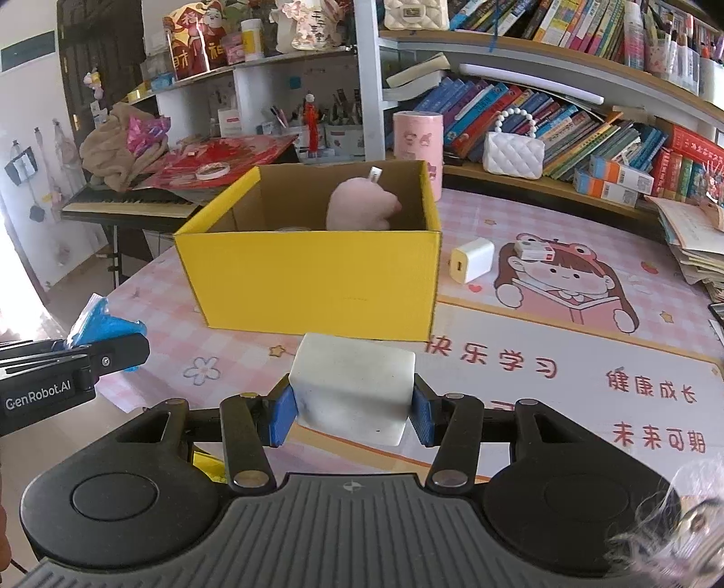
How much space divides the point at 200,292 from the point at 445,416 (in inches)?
11.46

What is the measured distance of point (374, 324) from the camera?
12.31 inches

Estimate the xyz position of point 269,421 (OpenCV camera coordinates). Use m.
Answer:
(-0.025, 0.038, 0.099)

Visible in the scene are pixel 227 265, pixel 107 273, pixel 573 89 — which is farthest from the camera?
pixel 107 273

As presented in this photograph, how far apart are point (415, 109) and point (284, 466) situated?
71.9cm

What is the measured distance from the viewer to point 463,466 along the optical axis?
0.060m

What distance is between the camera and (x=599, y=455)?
2.09 inches

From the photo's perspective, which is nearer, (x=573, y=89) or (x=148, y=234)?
(x=573, y=89)

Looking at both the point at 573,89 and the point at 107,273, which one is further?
the point at 107,273

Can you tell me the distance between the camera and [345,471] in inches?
8.80

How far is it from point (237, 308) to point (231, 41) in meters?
0.849

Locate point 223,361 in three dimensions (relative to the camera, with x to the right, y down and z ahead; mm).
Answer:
(-124, 60, 314)

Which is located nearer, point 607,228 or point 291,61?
point 607,228

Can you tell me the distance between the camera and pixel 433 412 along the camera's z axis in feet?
0.322

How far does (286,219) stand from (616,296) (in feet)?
1.587

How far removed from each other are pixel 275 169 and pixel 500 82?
19.62 inches

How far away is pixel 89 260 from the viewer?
6.654ft

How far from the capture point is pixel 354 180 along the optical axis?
385 millimetres

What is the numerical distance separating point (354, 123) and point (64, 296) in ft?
7.454

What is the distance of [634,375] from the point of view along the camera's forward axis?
25.3 centimetres

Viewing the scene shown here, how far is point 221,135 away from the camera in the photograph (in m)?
0.911

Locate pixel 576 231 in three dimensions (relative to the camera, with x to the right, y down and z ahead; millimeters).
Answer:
(401, -123, 493)

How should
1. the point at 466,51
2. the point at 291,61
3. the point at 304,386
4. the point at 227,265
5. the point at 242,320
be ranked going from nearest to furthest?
the point at 304,386
the point at 227,265
the point at 242,320
the point at 466,51
the point at 291,61
